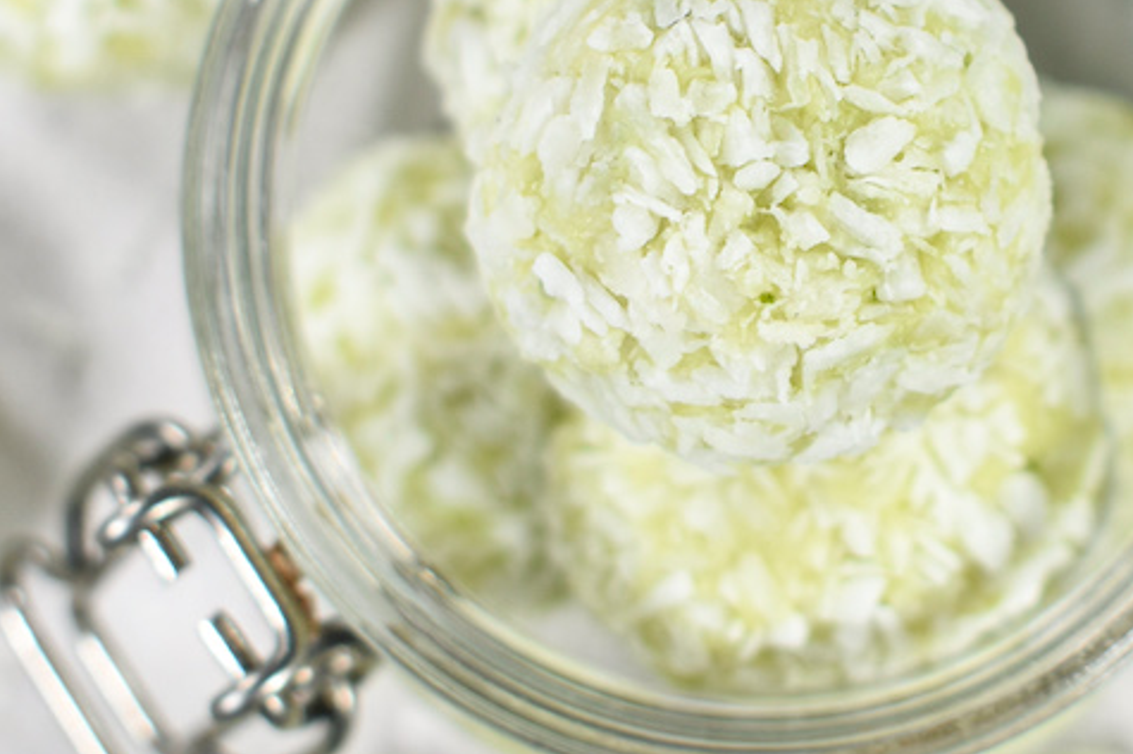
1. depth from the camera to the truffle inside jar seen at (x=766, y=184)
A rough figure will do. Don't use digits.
Eighteen centimetres
